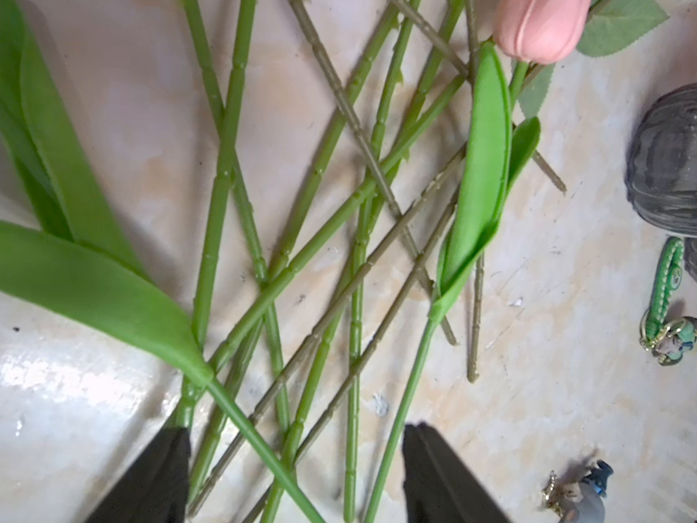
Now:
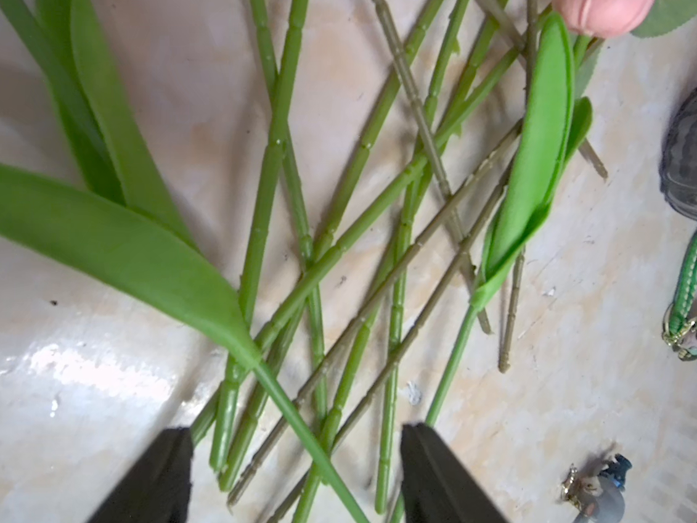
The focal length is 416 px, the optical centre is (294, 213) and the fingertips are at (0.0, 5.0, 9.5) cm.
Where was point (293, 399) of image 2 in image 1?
[249, 415]
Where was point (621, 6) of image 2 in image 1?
[551, 35]
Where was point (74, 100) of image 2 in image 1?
[23, 146]
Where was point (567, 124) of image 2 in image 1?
[508, 146]
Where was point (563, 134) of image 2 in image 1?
[505, 155]
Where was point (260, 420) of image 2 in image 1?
[222, 435]
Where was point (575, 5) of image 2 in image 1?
[510, 35]
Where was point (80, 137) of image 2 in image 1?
[31, 179]
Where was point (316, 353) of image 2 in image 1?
[275, 368]
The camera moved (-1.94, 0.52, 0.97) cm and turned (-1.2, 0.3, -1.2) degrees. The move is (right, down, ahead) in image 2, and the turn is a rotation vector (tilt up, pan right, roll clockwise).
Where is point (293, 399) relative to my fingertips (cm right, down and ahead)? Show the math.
Match in image 1: (249, 415)
Lens distortion: small
Corrected for the turn = (249, 415) rotated by (1.2, -0.3, 1.2) degrees = (243, 403)
Shift in x = 243 - 293 = -50 px
Pixels from centre = 243 - 294 = -51 px
Depth = (focal length * move right - pixels from centre * move ahead) / shift = (416 * (-1.94) - (-51) * 0.97) / (-50) = (-807.04 - (-49.47)) / (-50) = -757.57 / (-50) = 15.2 cm
Right of the camera ≈ 0.0 cm
Down from the camera ≈ 6.4 cm
Offset = (right, down, depth) - fingertips = (0.0, 6.4, 15.2) - (0.0, 5.0, 9.5) = (0.0, 1.4, 5.7) cm
Between the fingers? no
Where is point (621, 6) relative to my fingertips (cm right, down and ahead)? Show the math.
Match in image 1: (551, 35)
Lens distortion: small
Corrected for the turn = (551, 35) rotated by (1.2, -0.3, 1.2) degrees = (554, 31)
Shift in x = 554 - 621 = -67 px
Pixels from centre = 554 - 294 = 260 px
Depth = (focal length * move right - pixels from centre * move ahead) / shift = (416 * (-1.94) - 260 * 0.97) / (-67) = (-807.04 - 252.2) / (-67) = -1059.24 / (-67) = 15.8 cm
Right of the camera ≈ 12.5 cm
Down from the camera ≈ -7.4 cm
Offset = (right, down, depth) - fingertips = (12.5, -7.4, 15.8) - (0.0, 5.0, 9.5) = (12.5, -12.4, 6.3) cm
Between the fingers? no
